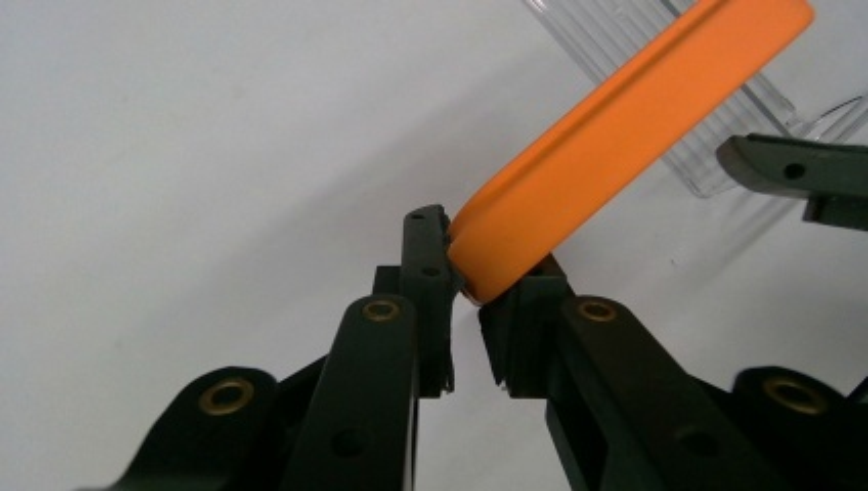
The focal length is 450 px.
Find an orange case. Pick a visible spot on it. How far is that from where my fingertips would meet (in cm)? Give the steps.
Where the fingertips would meet: at (473, 253), depth ≈ 11.2 cm
Orange case: at (576, 166), depth ≈ 8.7 cm
Forward = object depth − fingertip depth = 8.7 − 11.2 = -2.5 cm
Right of the fingertips ≈ 1.8 cm
Down from the fingertips ≈ -1.7 cm
Straight-line distance = √(forward² + right² + down²) = √((-2.5)² + 1.8² + (-1.7)²) = 3.5 cm
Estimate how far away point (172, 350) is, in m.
0.234
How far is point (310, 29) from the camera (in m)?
0.273
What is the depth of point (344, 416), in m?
0.054
